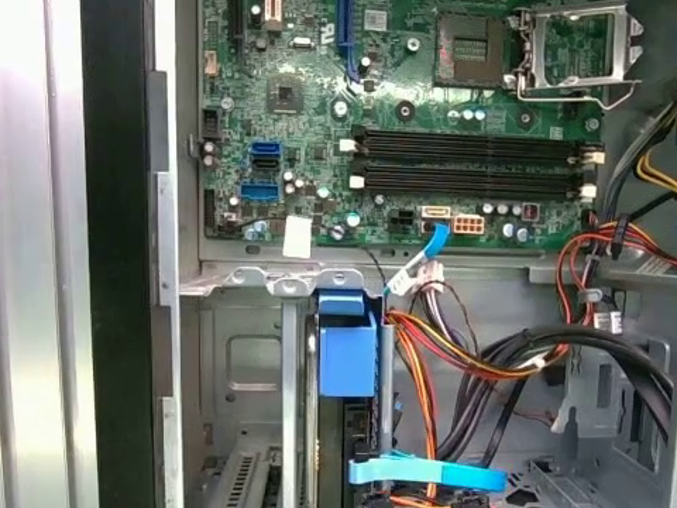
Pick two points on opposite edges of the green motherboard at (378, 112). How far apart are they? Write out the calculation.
Actual size ≈ 24.5 cm
Opposite edges: (200, 112), (600, 112)
Apparent size = 600 − 200 = 400 px
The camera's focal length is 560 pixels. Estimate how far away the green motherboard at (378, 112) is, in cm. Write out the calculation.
Distance from the camera = focal length × actual size ÷ apparent size = 560 × 24.5 ÷ 400 = 34.3 cm
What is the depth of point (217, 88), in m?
0.325
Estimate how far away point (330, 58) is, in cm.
33.1
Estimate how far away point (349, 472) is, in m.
0.208
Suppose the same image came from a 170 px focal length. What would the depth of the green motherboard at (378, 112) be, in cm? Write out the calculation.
Distance from the camera = focal length × actual size ÷ apparent size = 170 × 24.5 ÷ 400 = 10.4 cm
